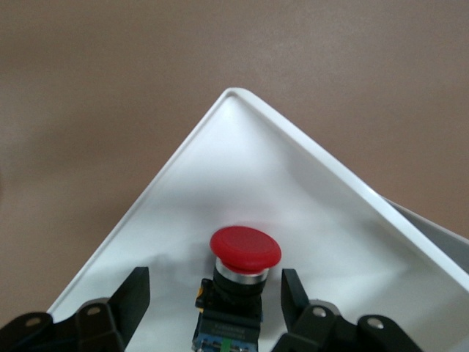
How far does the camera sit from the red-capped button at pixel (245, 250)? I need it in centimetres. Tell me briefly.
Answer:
Maybe 15.0 cm.
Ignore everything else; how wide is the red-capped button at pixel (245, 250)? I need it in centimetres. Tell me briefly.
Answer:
It's about 2.7 cm across.
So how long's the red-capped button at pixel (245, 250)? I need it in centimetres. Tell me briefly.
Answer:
I'd guess 3.9 cm.
